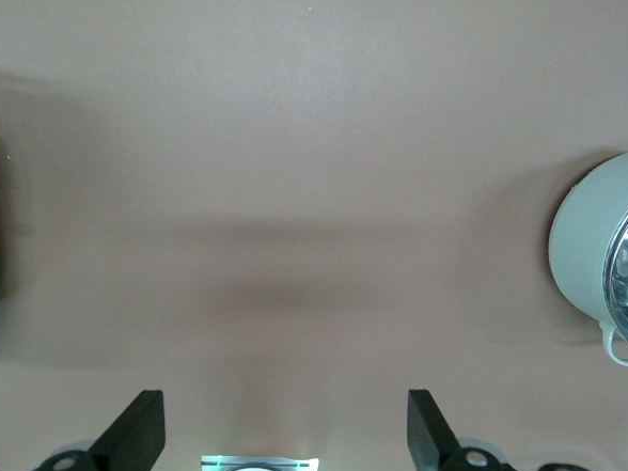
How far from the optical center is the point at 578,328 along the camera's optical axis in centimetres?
62.8

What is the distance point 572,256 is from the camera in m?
0.519

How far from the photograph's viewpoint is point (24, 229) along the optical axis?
56.3 centimetres

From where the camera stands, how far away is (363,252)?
0.586 m

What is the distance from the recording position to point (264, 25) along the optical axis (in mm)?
510

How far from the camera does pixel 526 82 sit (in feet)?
1.761

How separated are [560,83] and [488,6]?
0.137 meters

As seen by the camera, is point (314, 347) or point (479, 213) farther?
point (314, 347)

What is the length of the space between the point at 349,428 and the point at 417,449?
1.906ft

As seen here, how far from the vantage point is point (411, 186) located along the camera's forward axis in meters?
0.566

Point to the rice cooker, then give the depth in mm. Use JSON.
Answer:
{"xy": [598, 242], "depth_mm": 478}

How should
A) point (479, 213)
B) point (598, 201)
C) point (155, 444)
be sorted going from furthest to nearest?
1. point (479, 213)
2. point (598, 201)
3. point (155, 444)

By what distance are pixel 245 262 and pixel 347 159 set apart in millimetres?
201

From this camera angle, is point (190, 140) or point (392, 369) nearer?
point (190, 140)

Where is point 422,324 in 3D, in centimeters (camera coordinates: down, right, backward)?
(13.3, 16.2, -61.8)

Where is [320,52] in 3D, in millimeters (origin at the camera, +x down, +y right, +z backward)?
(-228, 9, -520)

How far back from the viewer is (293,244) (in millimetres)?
580

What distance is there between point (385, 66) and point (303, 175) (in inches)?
6.76
